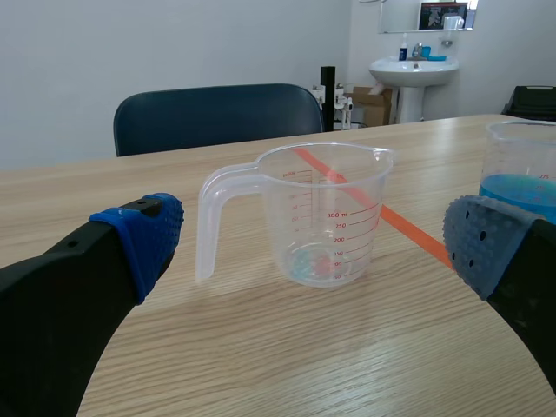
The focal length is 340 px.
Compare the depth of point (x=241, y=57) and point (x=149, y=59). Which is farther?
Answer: Point (x=241, y=57)
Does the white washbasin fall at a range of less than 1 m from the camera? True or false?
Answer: False
